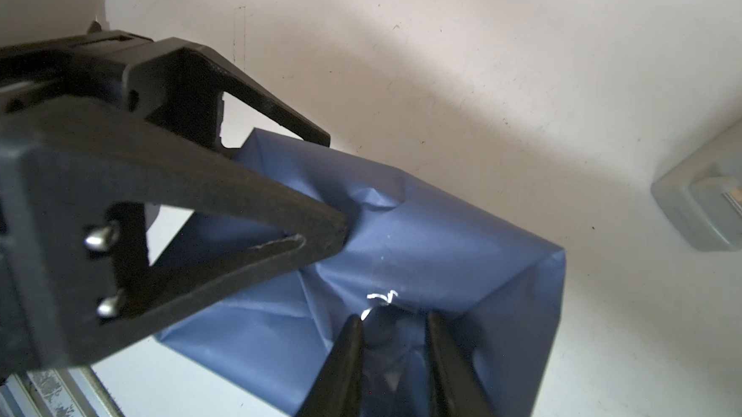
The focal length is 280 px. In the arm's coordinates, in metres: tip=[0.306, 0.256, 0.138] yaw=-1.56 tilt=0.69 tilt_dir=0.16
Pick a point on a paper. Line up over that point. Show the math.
Paper: pixel (440, 256)
Spot straight below the gripper: (392, 332)
Error right in the image ≈ 0.017 m
Error up in the image ≈ 0.023 m
Image right, in the arm's axes = (cos(yaw), sin(yaw)) = (cos(-1.56), sin(-1.56)) = (0.011, -1.000)
Image up, in the arm's axes = (-sin(yaw), cos(yaw)) = (1.000, 0.011)
Move = error right × image right + error up × image up = 0.017 × (0.011, -1.000) + 0.023 × (1.000, 0.011) = (0.023, -0.017) m
Target = tip + move = (0.306, 0.256) + (0.023, -0.017) = (0.329, 0.239) m
Distance to move = √(0.023² + (-0.017)²) = 0.029 m
Lined up before moving (within 0.02 m)? 0.029 ≥ 0.02, so no
